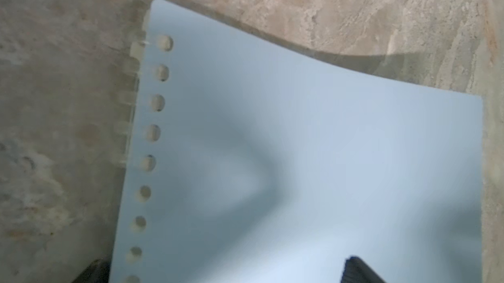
In the photo, does the light blue notebook at column 303, row 181 appear to the left of the hand?
no

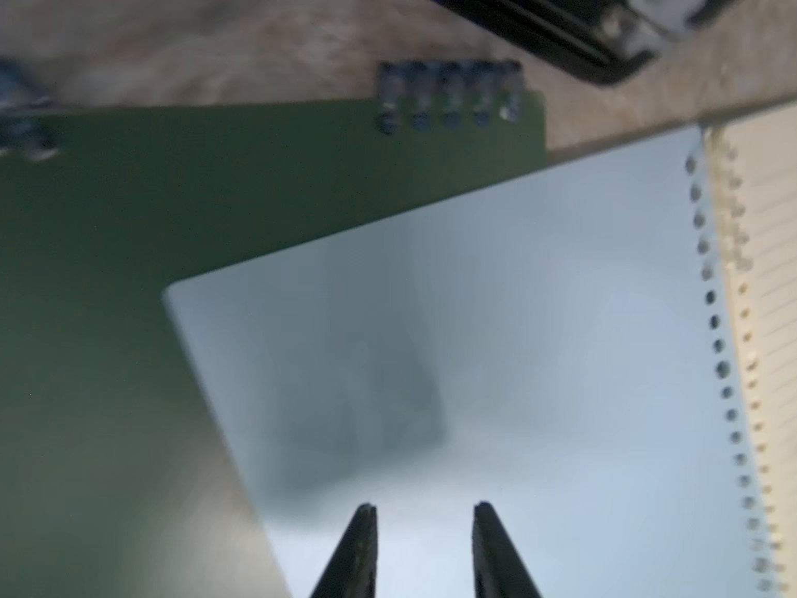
In the photo, does the blue cover at column 525, row 351 appear to the left of the hand?
no

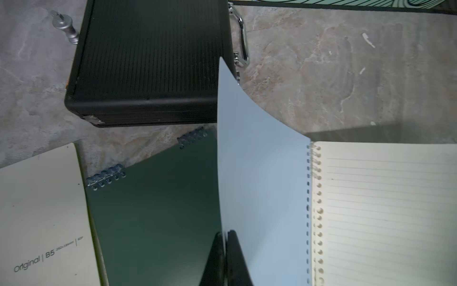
In the photo, does the black case at column 148, row 62 appear to the left of the hand?
yes

